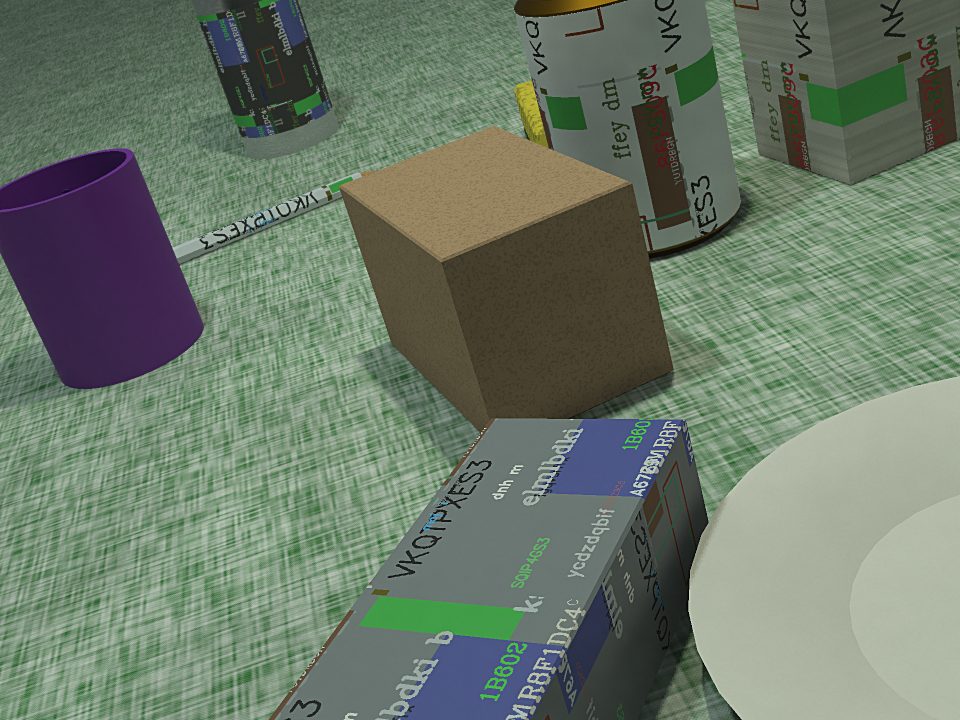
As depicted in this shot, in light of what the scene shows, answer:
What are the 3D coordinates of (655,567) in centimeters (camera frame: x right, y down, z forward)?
(4.2, 4.9, 29.1)

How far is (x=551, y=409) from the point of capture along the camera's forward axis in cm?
40.3

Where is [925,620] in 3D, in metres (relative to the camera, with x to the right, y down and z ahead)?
(0.101, 0.059, 0.278)

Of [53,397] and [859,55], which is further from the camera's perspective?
[53,397]

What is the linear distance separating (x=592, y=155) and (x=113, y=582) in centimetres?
24.1

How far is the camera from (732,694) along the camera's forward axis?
0.257m

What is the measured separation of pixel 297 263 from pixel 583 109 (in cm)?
19.6

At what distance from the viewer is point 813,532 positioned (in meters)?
0.307

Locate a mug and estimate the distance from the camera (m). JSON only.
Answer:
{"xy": [96, 269], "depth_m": 0.517}

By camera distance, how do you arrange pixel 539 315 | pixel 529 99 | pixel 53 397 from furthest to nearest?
pixel 529 99
pixel 53 397
pixel 539 315

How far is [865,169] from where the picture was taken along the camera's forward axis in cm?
51.6

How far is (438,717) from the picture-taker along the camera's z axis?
0.239 m

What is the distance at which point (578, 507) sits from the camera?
0.949 ft

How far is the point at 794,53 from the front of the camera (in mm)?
515

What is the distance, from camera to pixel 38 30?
5.948 feet

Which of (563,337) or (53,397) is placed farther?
(53,397)

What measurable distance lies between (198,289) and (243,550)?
0.845 ft

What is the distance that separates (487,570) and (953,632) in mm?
105
